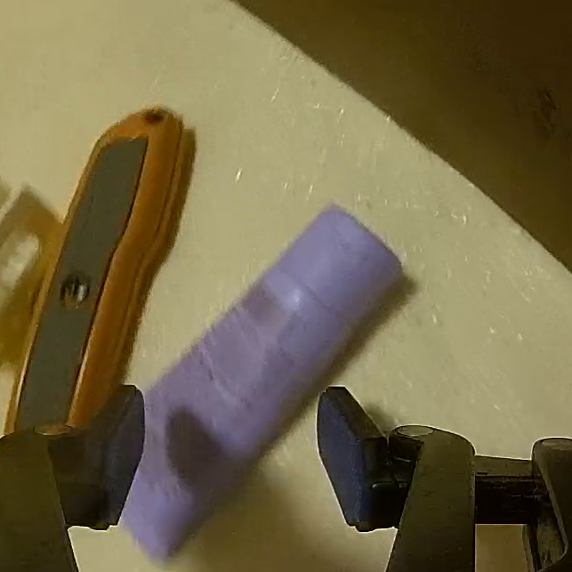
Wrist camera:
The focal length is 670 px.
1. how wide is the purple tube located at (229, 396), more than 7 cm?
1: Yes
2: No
2
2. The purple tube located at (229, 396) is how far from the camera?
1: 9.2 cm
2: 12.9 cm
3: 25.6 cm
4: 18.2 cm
4
